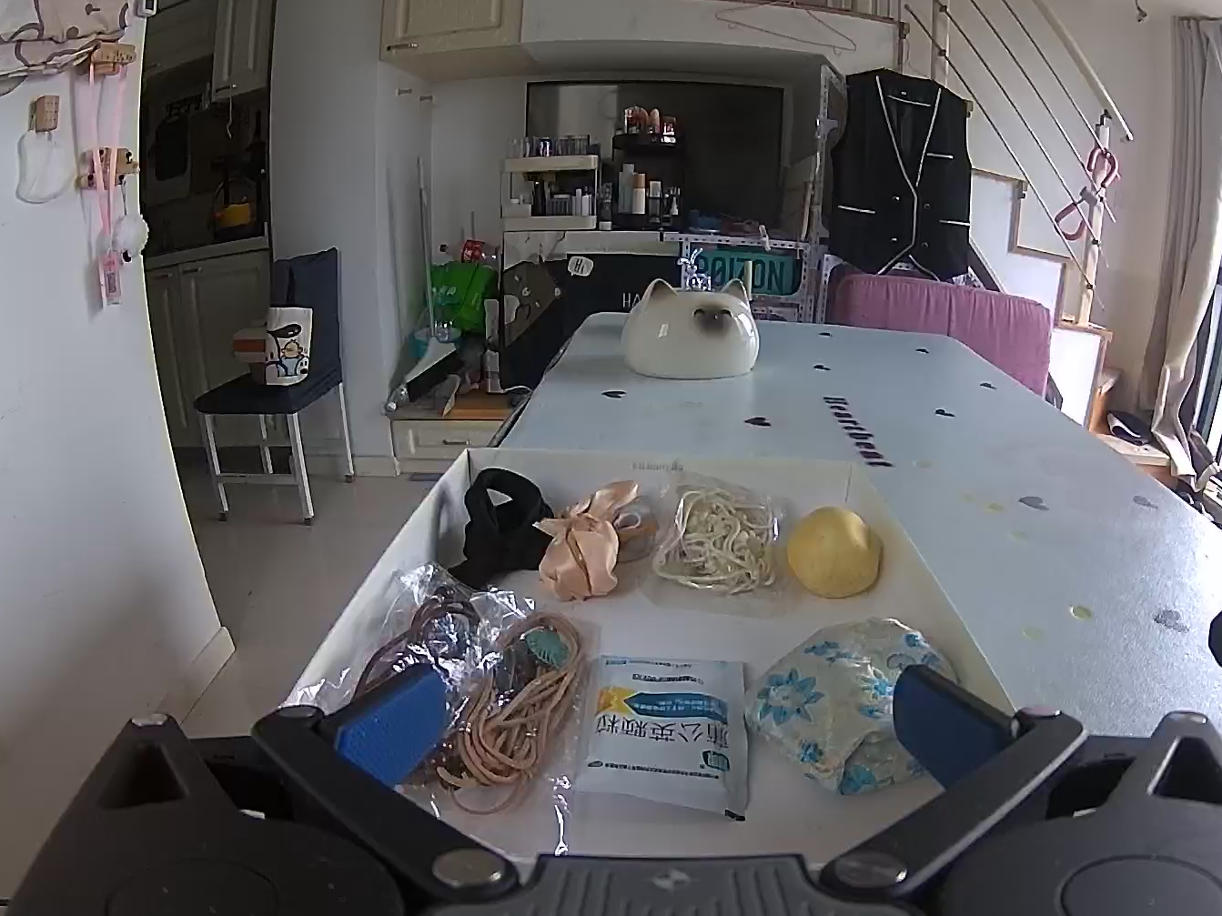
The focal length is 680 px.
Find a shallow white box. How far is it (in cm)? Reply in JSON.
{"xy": [794, 815], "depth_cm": 24.4}
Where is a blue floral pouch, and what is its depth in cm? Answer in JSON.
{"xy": [824, 704], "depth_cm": 25.6}
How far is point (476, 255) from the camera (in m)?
2.377
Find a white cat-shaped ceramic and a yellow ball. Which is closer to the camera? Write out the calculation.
White cat-shaped ceramic: at (678, 334), depth ≈ 81.0 cm
Yellow ball: at (834, 556), depth ≈ 36.8 cm
Depths: 36.8 < 81.0
Closer to the camera: yellow ball
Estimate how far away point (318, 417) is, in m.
2.199
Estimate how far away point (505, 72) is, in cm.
206.3
